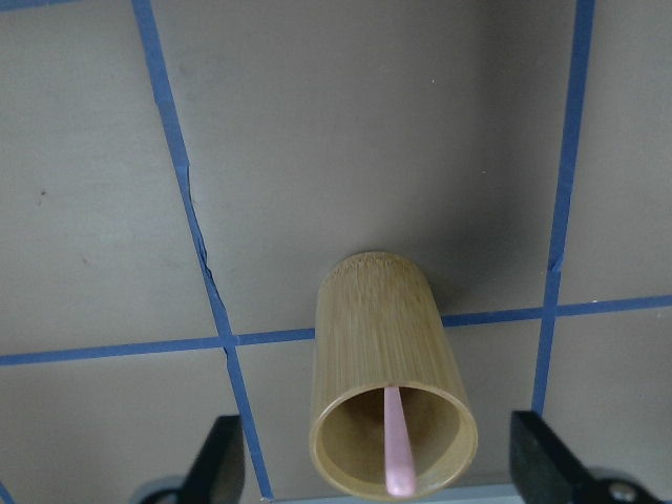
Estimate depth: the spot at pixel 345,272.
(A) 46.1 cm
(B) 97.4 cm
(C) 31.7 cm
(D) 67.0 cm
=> (C)
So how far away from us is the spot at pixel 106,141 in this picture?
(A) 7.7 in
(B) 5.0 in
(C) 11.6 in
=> (C)
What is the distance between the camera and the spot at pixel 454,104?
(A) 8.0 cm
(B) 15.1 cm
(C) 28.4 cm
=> (C)
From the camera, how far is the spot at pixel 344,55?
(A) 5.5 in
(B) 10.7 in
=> (B)
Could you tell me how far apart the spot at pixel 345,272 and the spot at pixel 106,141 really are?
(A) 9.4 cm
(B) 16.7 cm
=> (B)
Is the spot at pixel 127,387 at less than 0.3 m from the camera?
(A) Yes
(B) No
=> (B)
